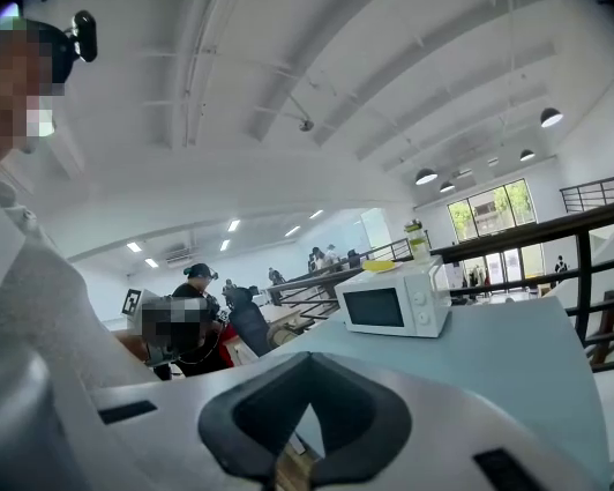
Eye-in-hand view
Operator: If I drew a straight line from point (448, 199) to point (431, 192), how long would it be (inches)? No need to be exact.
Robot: 28
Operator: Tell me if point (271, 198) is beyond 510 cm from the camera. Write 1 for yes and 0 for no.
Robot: 0
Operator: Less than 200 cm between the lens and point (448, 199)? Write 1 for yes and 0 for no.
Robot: 0
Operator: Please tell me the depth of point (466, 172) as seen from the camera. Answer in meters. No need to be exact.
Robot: 4.35
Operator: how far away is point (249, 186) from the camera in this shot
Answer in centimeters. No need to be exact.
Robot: 273
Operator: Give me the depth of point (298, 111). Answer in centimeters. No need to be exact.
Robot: 254
